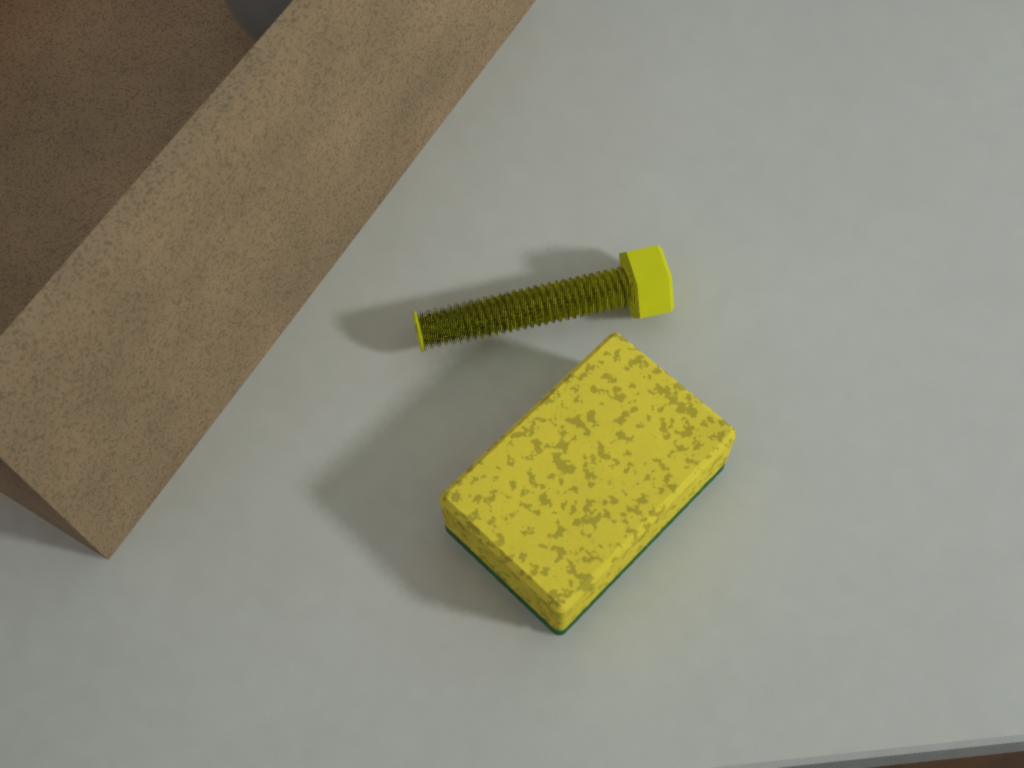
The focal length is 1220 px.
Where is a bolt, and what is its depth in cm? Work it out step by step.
Pixel: (557, 301)
Endpoints: (417, 333), (671, 276)
Size in pixels = sqrt((671 - 417)**2 + (333 - 276)**2) = 260 px
True size ~ 9.4 cm
Depth = focal length * true size / size in pixels = 1220 * 9.4 / 260 = 44.1 cm
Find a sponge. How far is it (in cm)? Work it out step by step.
Pixel: (586, 481)
Endpoints: (492, 574), (677, 382)
Size in pixels = sqrt((677 - 492)**2 + (574 - 382)**2) = 267 px
True size ~ 9.0 cm
Depth = focal length * true size / size in pixels = 1220 * 9.0 / 267 = 41.1 cm
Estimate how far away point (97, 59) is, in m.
0.514
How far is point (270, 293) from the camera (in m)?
0.436
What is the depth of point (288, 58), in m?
0.371
